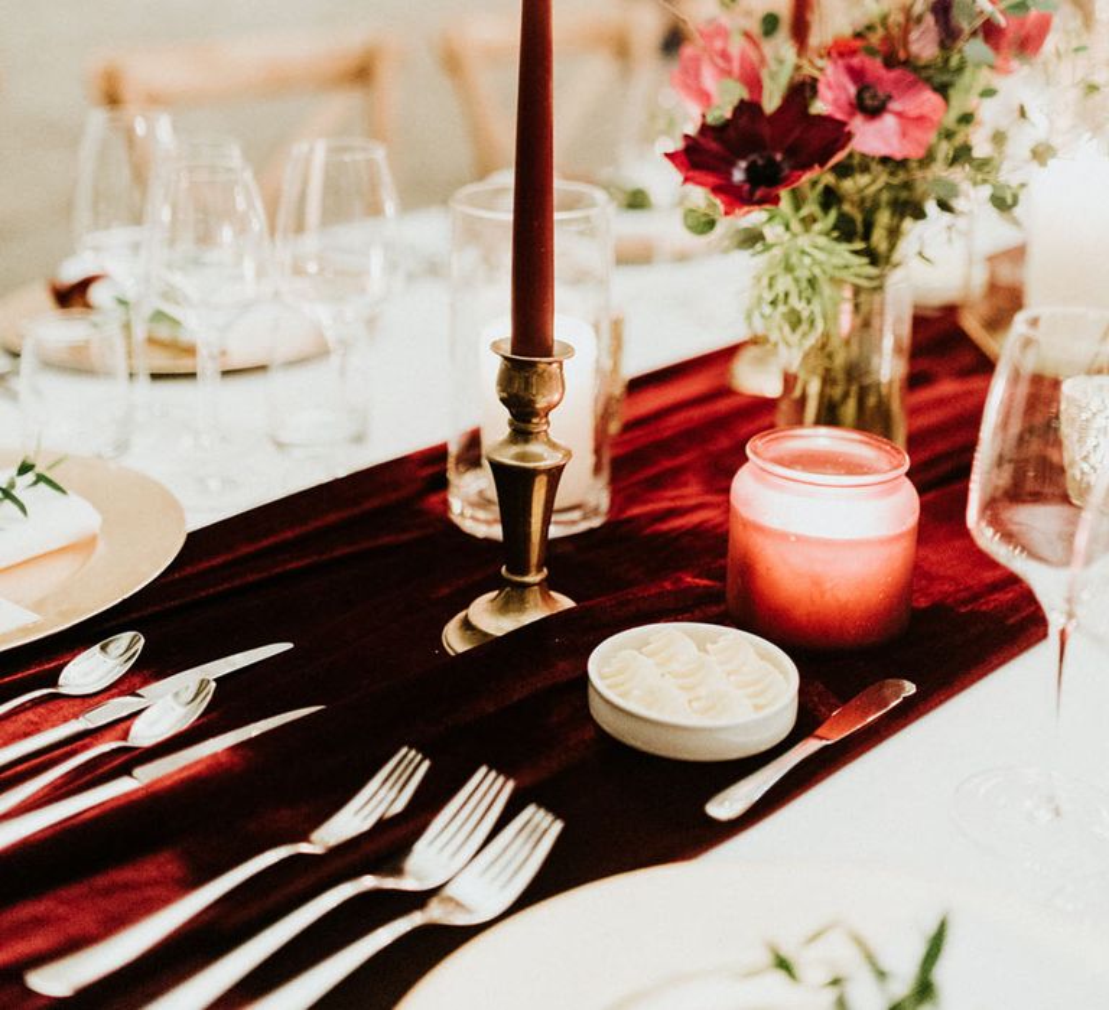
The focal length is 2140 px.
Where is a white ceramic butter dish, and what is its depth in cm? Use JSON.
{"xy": [693, 690], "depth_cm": 90.0}
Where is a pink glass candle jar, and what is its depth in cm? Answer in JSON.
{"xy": [823, 537], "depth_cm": 96.1}
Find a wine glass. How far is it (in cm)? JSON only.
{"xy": [210, 286], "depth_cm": 114.8}
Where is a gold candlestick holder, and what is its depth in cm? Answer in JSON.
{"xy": [522, 499], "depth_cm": 95.9}
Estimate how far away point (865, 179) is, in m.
1.087
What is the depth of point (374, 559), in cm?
107.2
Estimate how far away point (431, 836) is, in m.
0.830
